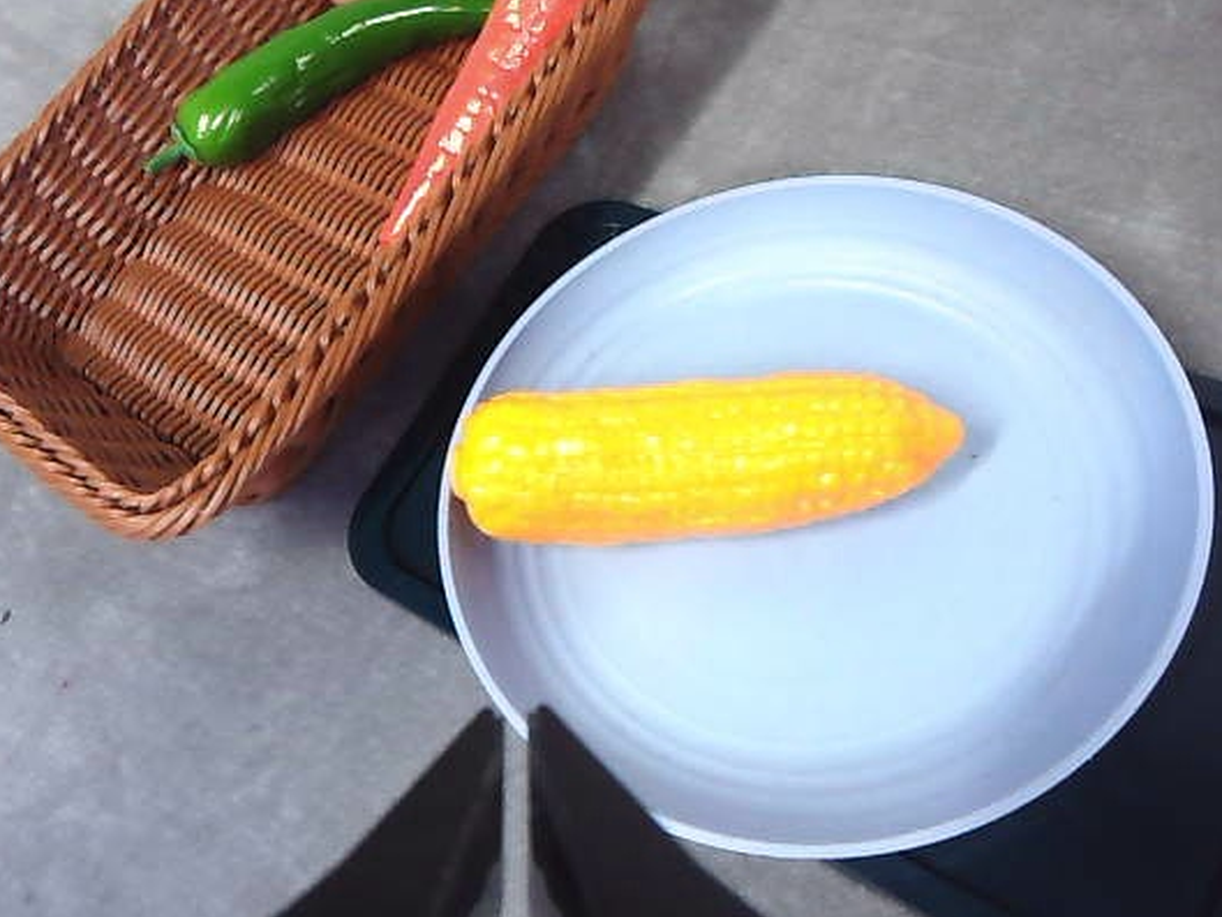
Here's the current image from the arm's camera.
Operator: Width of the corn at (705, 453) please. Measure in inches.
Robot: 1.7 inches.
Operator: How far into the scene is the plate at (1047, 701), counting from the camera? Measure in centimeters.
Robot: 25.3 centimeters.
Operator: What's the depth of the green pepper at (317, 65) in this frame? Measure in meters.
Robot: 0.405 meters.
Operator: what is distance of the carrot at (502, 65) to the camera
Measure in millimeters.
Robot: 350 millimeters.
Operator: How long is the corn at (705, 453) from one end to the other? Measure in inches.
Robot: 5.4 inches.
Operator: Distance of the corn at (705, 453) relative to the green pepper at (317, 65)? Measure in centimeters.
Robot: 23.9 centimeters.
